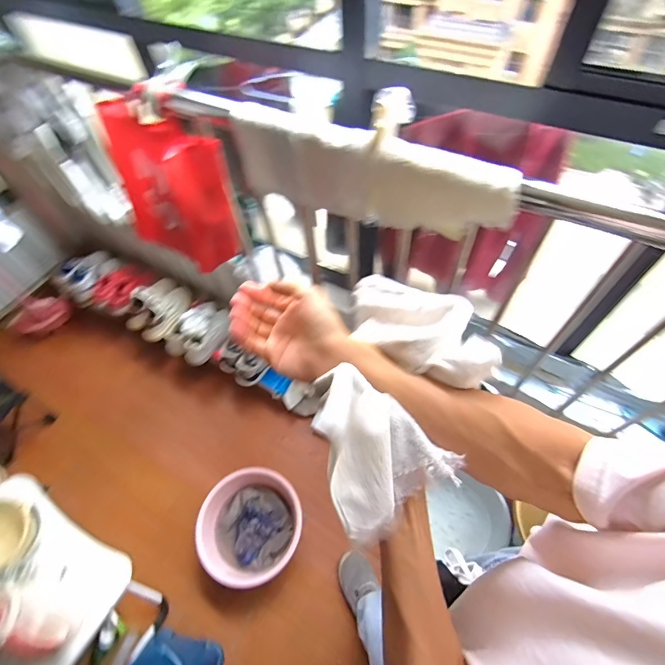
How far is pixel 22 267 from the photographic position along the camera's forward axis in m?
1.67

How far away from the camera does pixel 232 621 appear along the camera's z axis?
47.40 inches

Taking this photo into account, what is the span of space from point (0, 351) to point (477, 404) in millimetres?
2091

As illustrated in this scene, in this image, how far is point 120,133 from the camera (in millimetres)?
947

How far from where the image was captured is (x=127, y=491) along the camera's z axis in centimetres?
140.9

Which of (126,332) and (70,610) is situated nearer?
(70,610)

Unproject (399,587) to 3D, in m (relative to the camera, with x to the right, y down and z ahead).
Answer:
(0.057, 0.219, 0.326)

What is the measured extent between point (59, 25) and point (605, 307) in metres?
1.72

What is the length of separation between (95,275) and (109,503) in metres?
0.95

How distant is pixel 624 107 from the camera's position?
597 millimetres

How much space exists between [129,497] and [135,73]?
1388mm

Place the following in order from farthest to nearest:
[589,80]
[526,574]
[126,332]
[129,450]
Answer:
1. [126,332]
2. [129,450]
3. [589,80]
4. [526,574]

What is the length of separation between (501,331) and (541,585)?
92.5cm

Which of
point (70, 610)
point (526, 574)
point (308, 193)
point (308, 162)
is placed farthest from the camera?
point (70, 610)

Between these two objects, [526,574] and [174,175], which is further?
[174,175]

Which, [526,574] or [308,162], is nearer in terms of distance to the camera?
[526,574]

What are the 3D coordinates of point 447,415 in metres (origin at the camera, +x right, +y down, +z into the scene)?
(0.106, 0.076, 0.349)

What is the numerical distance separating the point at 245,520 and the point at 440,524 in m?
0.68

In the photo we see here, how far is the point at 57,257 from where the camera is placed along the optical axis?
1.77m

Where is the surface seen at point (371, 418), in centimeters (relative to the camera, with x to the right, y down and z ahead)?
(3.2, 7.2, 31.5)

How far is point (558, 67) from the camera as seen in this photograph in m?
0.61

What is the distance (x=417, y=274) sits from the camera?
1.39 metres

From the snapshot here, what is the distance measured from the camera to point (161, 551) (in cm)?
128.8
